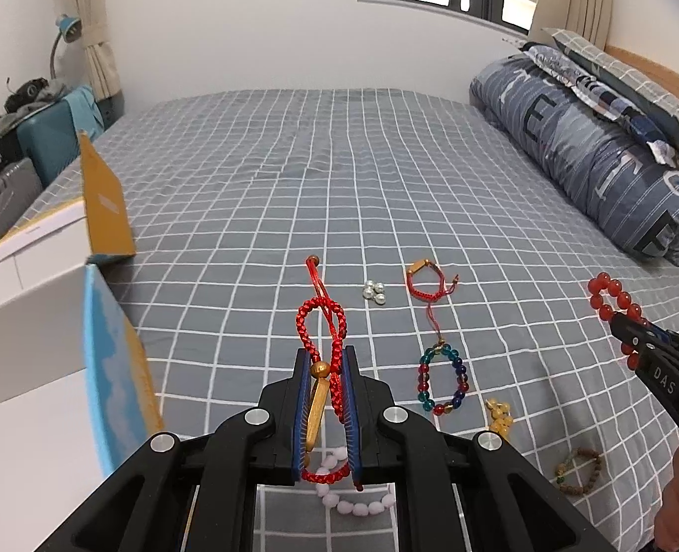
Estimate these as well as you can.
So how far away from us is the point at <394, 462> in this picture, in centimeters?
That's 6.2 cm.

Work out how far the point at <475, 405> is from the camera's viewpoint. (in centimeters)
That's 24.7 cm.

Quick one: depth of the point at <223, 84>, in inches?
Around 36.8 in.

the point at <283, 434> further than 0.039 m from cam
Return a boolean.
True

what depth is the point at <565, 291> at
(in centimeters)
Depth: 36.3 cm.

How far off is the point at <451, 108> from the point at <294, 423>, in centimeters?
It's about 115.8 cm.

